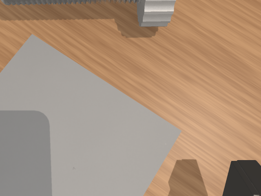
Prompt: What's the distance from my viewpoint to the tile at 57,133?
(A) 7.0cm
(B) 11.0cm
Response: (B)

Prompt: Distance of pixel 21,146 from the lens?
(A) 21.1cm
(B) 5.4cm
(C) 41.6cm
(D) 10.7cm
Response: (D)

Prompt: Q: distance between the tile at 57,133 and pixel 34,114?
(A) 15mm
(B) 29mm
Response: (A)

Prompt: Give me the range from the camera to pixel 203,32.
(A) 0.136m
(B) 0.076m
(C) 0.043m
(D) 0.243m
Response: (A)

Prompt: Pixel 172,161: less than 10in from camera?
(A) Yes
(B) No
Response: (A)

